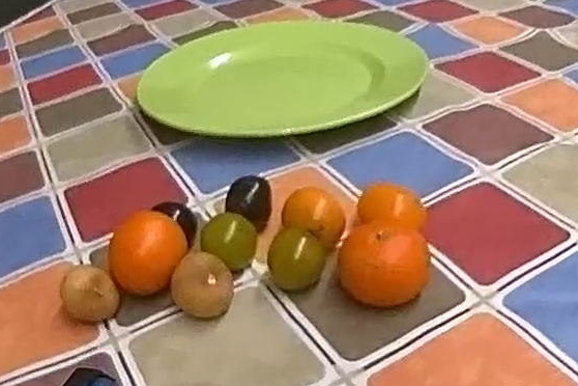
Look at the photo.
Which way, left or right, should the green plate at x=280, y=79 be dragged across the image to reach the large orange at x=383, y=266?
right
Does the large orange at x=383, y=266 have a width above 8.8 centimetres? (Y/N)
N
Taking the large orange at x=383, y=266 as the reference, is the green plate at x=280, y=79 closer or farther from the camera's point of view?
farther
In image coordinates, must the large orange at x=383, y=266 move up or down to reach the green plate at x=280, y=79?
up
